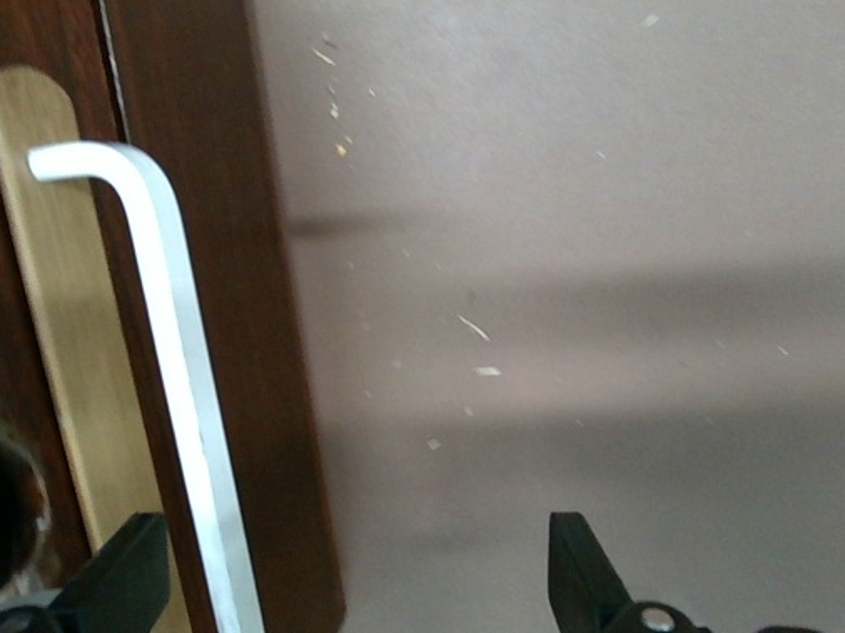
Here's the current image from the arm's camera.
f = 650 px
<question>How far is the white bent-bar handle displaced vertically from the end effector's aim, in the end effector frame? Use a full sentence.</question>
<answer>For the arm to point straight at the white bent-bar handle, its up/down shift in the gripper's own frame is 9.3 cm up.</answer>
<question>Do I correct left or right to get aligned with the white bent-bar handle? Use a full sentence.</question>
<answer>Relative to the end effector, the white bent-bar handle falls on the left.</answer>
